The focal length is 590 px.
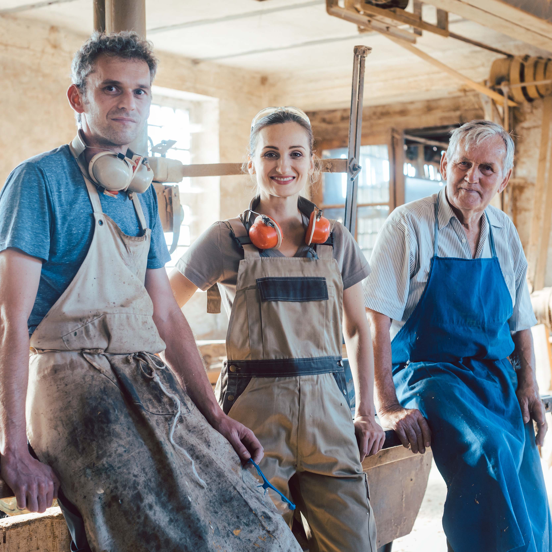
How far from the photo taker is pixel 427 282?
2.38 meters

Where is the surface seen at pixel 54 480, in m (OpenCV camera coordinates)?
(-0.50, 0.46, 1.34)

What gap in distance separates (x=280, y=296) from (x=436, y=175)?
6.03 meters

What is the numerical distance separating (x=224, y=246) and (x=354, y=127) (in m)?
1.00

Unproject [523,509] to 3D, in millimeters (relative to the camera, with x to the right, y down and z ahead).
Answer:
(824, 779, 1981)

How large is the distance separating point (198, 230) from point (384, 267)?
512 cm

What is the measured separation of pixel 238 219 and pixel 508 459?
1.23 m

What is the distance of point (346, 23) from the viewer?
18.6ft

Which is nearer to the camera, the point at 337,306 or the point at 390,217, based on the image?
the point at 337,306

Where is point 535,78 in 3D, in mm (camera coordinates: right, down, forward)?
(2480, -1887, 5680)

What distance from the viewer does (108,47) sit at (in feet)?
5.27

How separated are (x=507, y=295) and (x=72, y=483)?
1.87 m

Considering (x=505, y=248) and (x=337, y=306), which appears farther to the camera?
(x=505, y=248)

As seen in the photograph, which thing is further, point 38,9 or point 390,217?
point 38,9

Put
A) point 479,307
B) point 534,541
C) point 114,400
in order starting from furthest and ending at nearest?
point 479,307 > point 534,541 > point 114,400

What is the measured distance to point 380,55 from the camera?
6523 mm

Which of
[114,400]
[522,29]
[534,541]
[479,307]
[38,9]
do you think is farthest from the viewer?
[38,9]

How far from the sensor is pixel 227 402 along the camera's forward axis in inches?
75.3

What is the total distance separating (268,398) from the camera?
1857 millimetres

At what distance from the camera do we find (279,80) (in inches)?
293

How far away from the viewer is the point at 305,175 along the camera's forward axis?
6.87 feet

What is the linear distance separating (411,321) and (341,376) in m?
0.53

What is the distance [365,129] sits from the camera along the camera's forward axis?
7.24m
